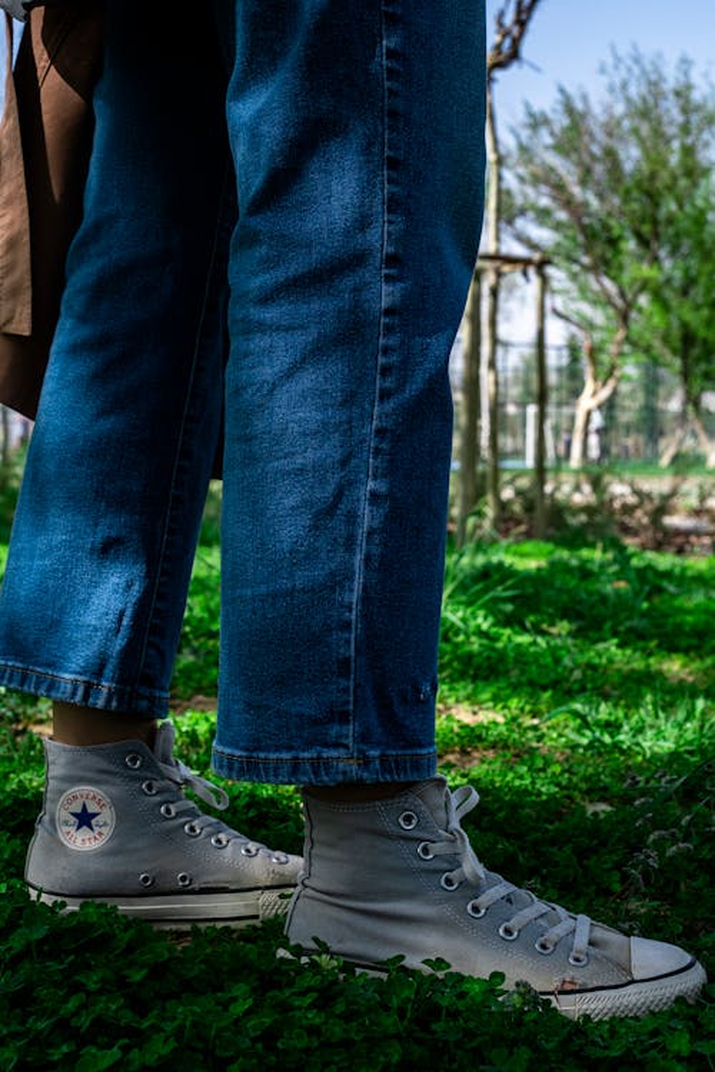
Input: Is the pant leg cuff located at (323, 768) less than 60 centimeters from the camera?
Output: no
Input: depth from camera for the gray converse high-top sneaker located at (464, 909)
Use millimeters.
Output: 1210 millimeters
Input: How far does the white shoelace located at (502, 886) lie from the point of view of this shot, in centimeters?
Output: 123.4 centimeters
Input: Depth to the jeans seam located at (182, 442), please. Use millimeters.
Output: 1366 millimeters
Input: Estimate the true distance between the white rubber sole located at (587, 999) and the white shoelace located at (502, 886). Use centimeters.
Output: 9.5 centimeters
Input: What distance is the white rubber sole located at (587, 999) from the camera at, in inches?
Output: 46.7 inches
